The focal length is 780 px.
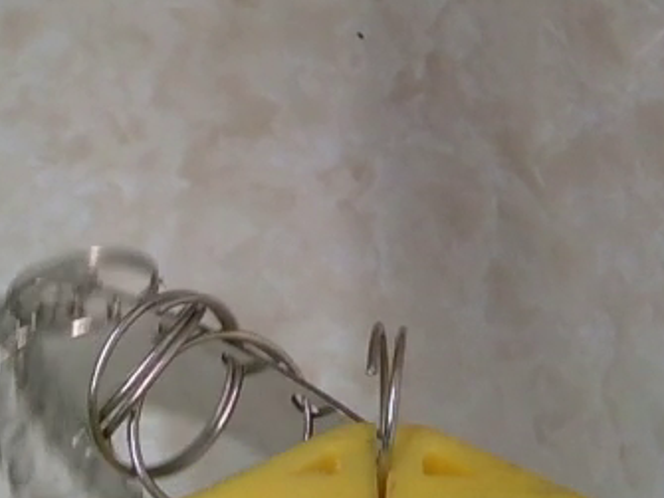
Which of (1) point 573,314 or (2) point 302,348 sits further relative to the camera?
(1) point 573,314

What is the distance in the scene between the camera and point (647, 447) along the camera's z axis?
0.365m

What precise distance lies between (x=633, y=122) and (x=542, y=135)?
3.03 inches

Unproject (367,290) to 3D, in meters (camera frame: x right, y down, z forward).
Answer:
(0.016, 0.018, 0.348)

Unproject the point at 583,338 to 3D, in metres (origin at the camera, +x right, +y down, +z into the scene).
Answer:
(0.123, 0.043, 0.380)

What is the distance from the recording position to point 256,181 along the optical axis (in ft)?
1.154

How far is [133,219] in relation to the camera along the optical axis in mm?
323

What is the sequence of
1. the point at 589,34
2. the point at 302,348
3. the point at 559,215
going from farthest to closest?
1. the point at 589,34
2. the point at 559,215
3. the point at 302,348

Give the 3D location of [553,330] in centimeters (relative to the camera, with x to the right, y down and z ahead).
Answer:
(10.7, 3.9, 37.6)

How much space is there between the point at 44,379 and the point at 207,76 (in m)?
0.156

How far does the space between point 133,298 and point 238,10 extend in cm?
16.3

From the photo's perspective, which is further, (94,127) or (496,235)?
(496,235)

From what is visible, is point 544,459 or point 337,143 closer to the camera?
point 544,459

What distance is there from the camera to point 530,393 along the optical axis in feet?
1.167

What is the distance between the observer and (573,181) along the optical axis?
42.4 cm

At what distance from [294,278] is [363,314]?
0.112 feet

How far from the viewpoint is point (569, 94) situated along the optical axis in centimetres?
45.5

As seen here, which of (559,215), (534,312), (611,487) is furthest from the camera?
(559,215)

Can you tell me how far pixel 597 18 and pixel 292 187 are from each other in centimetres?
27.1

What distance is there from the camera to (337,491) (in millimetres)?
77

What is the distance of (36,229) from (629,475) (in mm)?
276

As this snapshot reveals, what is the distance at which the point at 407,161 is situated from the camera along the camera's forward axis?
387mm

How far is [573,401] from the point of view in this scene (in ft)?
1.187
